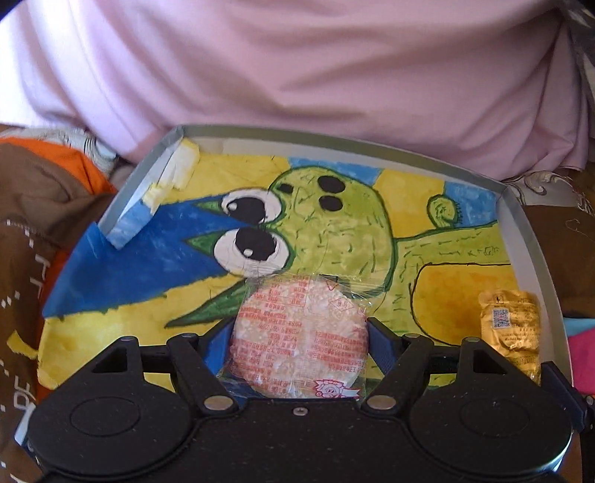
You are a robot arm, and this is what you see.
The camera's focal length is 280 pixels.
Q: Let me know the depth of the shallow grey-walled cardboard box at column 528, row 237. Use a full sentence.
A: The distance from the camera to the shallow grey-walled cardboard box at column 528, row 237 is 19.4 cm.
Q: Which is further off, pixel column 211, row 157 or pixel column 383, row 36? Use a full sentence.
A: Of pixel column 211, row 157 and pixel column 383, row 36, the one with the larger depth is pixel column 211, row 157.
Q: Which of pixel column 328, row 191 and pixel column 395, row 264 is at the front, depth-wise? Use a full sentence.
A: Of pixel column 328, row 191 and pixel column 395, row 264, the lower depth value goes to pixel column 395, row 264.
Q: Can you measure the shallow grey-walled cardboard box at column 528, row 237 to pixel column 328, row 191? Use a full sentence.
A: The shallow grey-walled cardboard box at column 528, row 237 and pixel column 328, row 191 are 19.7 cm apart.
